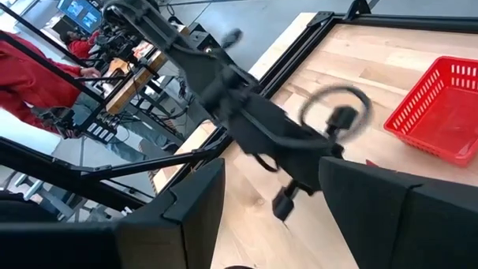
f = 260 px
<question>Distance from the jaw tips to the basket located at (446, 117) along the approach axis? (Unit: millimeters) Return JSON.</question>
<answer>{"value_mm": 280}</answer>
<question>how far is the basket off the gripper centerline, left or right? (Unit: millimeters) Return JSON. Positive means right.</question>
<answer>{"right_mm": 293}</answer>
